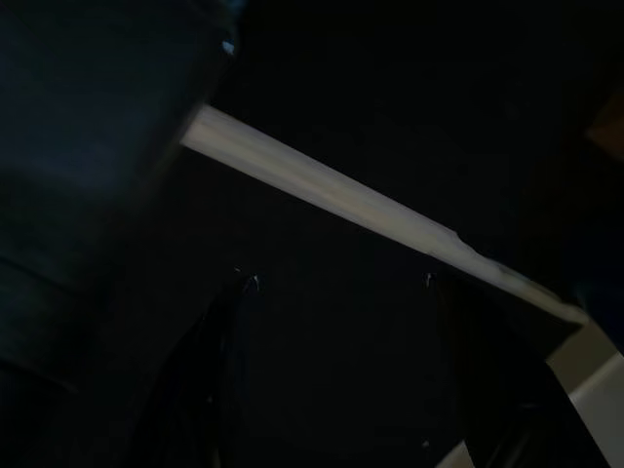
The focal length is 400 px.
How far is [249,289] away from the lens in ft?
0.323
